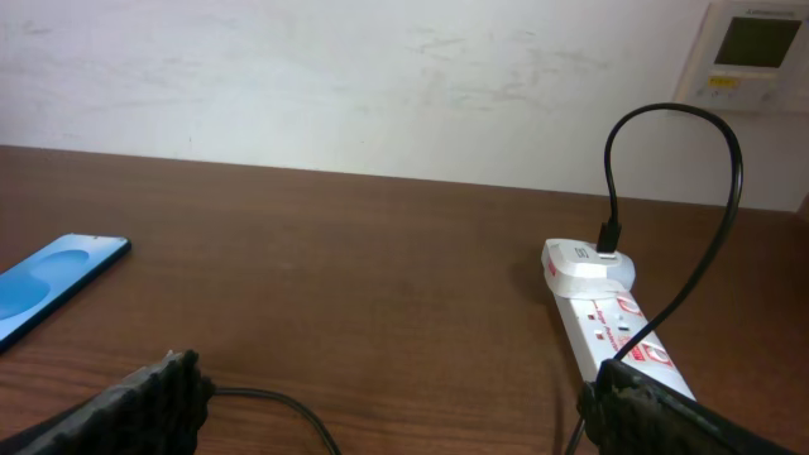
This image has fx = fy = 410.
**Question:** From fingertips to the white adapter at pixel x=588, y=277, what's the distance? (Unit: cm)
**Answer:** Something like 29.5 centimeters.

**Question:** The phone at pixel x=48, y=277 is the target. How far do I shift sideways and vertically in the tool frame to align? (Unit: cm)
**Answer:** It's 31.6 centimeters left and 12.1 centimeters down.

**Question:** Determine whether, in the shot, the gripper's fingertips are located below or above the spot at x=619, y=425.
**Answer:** The gripper's fingertips appear above the spot at x=619, y=425 in the shot.

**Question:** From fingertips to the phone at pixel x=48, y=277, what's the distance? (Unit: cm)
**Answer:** Something like 41.3 centimeters.

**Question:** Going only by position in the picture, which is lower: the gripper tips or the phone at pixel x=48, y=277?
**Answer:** In the picture, the gripper tips appear lower than the phone at pixel x=48, y=277.

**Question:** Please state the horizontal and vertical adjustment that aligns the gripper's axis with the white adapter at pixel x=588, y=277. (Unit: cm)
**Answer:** Shift 15.6 centimeters right and 11.1 centimeters down.

